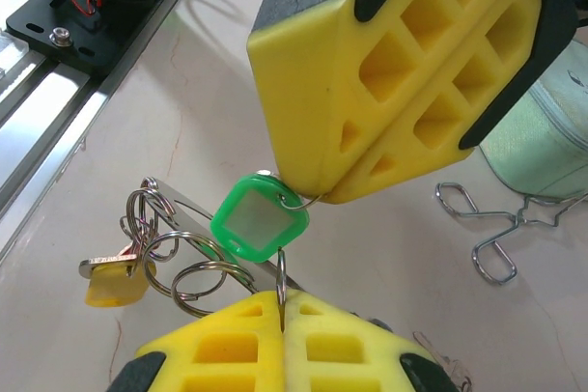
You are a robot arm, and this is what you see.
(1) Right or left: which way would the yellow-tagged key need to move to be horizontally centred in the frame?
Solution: right
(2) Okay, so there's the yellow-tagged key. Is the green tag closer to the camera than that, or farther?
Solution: closer
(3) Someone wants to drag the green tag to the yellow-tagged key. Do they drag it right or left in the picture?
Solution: left
